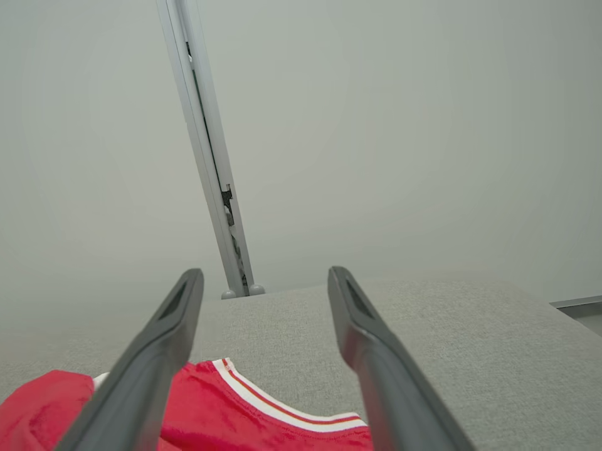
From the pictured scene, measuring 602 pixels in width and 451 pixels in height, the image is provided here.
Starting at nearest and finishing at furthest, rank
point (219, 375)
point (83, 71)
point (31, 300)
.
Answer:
point (219, 375) < point (83, 71) < point (31, 300)

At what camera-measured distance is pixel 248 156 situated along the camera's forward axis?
0.667 meters

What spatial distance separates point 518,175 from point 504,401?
24.76 inches

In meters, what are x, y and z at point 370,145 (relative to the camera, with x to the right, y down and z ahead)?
(0.145, -0.172, 0.688)

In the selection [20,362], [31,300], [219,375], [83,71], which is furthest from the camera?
[31,300]

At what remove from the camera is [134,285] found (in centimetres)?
71.4

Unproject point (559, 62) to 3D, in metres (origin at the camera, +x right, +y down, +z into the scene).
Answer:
(0.526, -0.334, 0.674)

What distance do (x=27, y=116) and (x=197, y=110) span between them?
366mm

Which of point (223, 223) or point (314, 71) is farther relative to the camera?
point (223, 223)

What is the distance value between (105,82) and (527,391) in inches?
31.02

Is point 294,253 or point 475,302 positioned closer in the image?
point 475,302

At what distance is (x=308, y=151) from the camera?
0.678 metres

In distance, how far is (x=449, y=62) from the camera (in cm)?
65.2

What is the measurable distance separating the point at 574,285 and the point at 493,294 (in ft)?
2.002

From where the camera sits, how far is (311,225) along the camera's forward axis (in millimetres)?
731

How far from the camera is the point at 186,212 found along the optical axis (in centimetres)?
68.0

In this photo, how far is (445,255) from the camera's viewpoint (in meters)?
0.787

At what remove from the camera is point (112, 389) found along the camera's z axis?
0.189ft

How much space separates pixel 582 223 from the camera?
79.5 cm

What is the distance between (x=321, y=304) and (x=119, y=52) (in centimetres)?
61.5

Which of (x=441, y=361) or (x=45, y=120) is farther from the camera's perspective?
(x=45, y=120)

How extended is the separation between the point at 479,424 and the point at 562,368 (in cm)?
11.4

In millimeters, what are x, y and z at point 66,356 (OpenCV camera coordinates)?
(-302, 170, 358)
